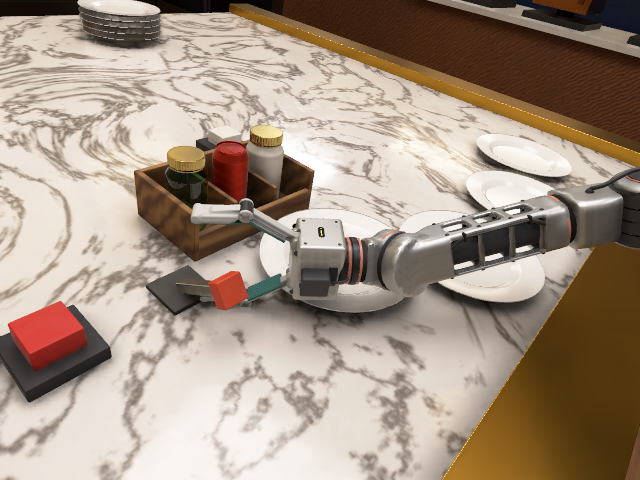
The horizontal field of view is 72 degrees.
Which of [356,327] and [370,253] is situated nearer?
[370,253]

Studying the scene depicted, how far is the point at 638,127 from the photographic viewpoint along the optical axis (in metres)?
3.486

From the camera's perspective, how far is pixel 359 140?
1160 mm

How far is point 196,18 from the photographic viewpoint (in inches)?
78.92

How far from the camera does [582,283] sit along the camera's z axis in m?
0.721

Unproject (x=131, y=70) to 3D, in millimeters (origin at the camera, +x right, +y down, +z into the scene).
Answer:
(-564, -507, 1317)

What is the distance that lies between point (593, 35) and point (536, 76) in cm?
49.0

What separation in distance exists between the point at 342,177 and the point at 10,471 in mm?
749

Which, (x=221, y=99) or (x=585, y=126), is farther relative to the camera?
(x=585, y=126)

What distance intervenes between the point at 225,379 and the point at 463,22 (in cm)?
440.1

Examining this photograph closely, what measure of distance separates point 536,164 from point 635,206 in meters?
0.703

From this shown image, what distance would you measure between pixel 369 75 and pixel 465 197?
88.8 centimetres

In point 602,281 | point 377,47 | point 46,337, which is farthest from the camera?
point 377,47

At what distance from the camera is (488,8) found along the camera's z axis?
3866mm

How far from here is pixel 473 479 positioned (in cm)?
42.6

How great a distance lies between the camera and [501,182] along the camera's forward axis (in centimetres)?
105.9

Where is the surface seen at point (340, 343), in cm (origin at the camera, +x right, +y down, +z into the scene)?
(2.7, 13.9, 59.0)

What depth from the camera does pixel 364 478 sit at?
1.479 ft

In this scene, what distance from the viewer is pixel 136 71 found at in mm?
1317

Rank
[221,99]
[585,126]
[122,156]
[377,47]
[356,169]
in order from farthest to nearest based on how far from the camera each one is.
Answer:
1. [377,47]
2. [585,126]
3. [221,99]
4. [356,169]
5. [122,156]

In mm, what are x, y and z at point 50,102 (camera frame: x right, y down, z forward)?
(-644, -328, 1051)

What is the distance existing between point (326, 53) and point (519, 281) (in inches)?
56.84

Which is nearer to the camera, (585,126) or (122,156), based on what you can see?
(122,156)
